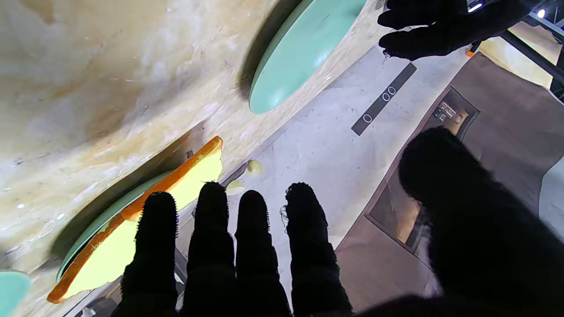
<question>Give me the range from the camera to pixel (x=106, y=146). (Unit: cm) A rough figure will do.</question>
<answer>16 cm.</answer>
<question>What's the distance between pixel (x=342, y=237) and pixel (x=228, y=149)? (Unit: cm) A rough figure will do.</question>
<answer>40 cm.</answer>
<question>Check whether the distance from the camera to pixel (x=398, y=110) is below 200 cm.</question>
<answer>Yep.</answer>
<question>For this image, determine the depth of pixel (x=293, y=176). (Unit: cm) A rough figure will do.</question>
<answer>65 cm.</answer>
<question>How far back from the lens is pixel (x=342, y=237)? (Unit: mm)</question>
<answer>622 mm.</answer>
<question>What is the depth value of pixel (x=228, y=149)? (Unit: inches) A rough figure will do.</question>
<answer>16 in.</answer>
